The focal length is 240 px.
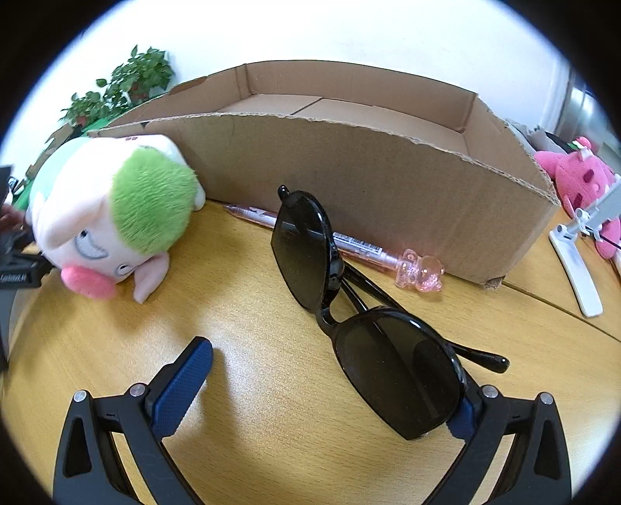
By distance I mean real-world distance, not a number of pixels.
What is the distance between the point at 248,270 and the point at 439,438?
0.461ft

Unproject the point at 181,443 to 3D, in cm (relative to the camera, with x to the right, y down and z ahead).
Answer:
(-6.2, 8.5, 7.9)

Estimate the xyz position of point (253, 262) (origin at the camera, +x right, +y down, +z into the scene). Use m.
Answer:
(-0.036, -0.003, 0.144)

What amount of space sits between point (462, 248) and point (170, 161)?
0.167 m

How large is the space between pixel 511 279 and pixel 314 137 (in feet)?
0.544

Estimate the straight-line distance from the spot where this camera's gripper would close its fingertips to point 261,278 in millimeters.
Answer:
43

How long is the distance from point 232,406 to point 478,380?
0.127 m

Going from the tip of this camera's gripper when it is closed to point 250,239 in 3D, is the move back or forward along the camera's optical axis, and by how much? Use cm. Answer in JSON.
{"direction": "forward", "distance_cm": 2.7}

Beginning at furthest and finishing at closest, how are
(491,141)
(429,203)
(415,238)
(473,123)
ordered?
(473,123), (491,141), (415,238), (429,203)

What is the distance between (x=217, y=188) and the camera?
0.525ft

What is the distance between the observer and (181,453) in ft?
0.248

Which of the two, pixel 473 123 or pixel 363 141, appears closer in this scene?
pixel 363 141

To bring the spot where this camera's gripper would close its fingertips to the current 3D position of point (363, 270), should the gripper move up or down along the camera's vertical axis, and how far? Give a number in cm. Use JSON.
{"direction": "up", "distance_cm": 3.5}

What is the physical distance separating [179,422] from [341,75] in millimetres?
477

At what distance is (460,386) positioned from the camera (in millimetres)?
62

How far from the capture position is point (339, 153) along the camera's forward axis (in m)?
0.104

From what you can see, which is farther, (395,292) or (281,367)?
(395,292)

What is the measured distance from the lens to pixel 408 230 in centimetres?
12.5

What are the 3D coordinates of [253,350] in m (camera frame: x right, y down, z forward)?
(-0.028, 0.041, 0.111)

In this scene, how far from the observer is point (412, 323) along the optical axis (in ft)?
0.246

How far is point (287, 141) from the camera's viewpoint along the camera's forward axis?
0.107 meters

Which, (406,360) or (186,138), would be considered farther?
(186,138)

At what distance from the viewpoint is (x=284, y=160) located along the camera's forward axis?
11.9 cm

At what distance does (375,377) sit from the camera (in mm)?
87

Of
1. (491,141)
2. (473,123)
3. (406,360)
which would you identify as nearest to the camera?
(406,360)

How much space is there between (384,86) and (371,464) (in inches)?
18.41

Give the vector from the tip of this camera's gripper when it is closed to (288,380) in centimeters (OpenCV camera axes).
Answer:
(-1.2, 1.6, -2.7)
